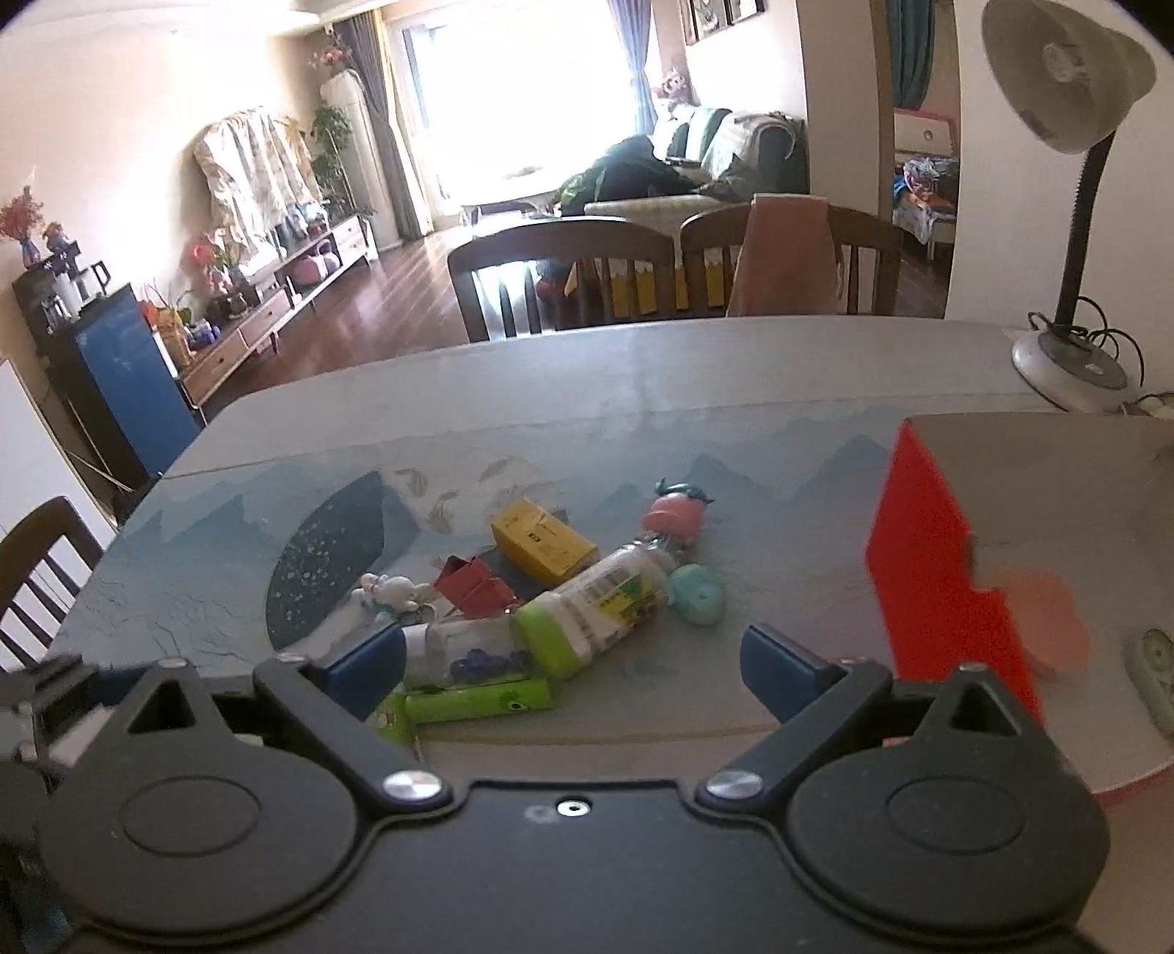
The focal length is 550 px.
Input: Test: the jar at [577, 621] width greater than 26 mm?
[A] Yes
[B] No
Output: A
